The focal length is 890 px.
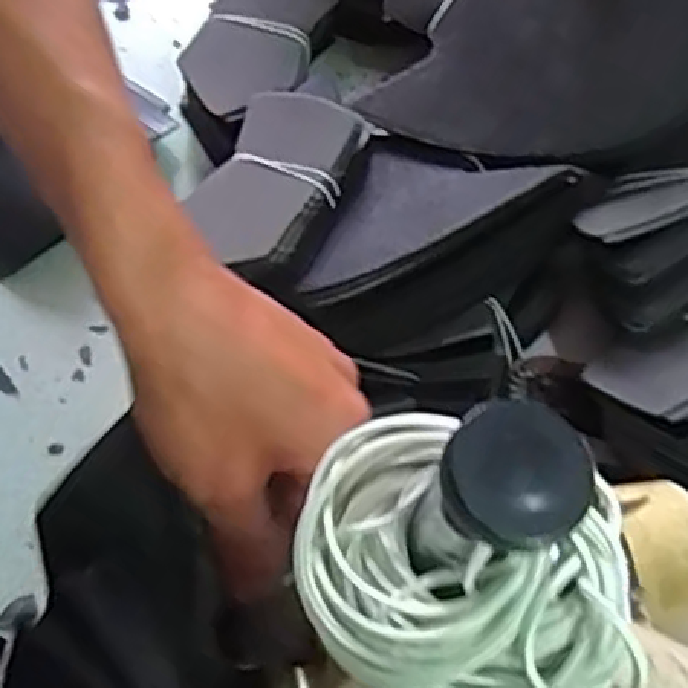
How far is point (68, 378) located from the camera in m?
0.513

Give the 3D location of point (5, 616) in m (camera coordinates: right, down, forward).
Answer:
(-0.176, 0.141, 0.452)

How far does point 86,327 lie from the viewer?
1.726ft

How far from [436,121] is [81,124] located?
0.917 ft

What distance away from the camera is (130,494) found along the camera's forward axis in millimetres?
326

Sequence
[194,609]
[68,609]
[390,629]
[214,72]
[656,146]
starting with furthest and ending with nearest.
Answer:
1. [214,72]
2. [656,146]
3. [194,609]
4. [68,609]
5. [390,629]

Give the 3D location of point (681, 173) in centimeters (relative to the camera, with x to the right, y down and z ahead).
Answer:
(17.6, -8.9, 47.6)

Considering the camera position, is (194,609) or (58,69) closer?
(58,69)

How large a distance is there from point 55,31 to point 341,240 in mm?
228

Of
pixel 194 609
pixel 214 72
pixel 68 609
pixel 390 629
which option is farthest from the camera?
pixel 214 72

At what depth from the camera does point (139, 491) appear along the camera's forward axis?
327mm

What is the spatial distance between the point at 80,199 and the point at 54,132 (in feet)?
0.077

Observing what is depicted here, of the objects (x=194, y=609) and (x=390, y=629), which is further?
(x=194, y=609)

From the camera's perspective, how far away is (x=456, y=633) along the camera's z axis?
0.155 metres

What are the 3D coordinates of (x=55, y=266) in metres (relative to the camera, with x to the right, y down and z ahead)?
(-0.178, -0.048, 0.539)

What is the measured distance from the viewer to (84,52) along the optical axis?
0.286 meters

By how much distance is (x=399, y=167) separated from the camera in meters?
0.516

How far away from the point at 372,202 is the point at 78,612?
30.9cm

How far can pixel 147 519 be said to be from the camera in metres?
0.327

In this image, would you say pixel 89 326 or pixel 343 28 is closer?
pixel 89 326

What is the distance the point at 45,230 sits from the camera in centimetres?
54.9

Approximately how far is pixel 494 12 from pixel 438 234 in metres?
0.138
